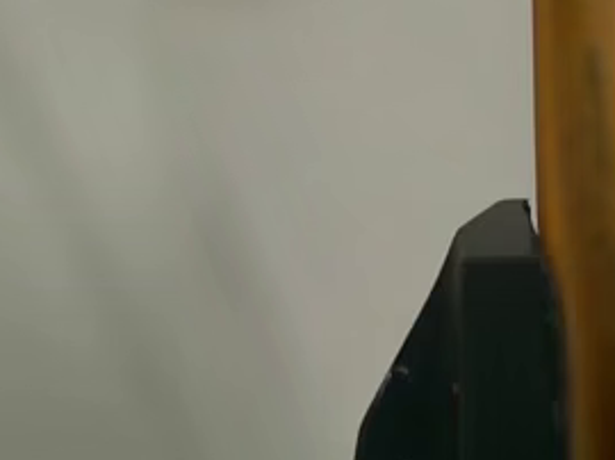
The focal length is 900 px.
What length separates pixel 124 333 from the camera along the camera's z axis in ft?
0.570

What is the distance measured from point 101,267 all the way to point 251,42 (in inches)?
2.16

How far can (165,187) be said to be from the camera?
17.8 centimetres

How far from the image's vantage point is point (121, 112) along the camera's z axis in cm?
17.2

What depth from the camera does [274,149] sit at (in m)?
0.193

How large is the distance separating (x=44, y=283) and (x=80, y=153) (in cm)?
2.3

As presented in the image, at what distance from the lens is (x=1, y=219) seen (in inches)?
6.32

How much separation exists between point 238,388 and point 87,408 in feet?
0.101

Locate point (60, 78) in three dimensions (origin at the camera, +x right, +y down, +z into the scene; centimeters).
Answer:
(-4.3, -2.7, 16.5)

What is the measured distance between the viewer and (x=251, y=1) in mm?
188

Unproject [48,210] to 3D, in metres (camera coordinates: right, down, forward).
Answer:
(-0.044, -0.004, 0.165)

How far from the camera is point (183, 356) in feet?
0.595

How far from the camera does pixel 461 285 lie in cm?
7.0

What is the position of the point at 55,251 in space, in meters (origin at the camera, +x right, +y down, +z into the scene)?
(-0.043, 0.003, 0.166)

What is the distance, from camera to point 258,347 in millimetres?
191
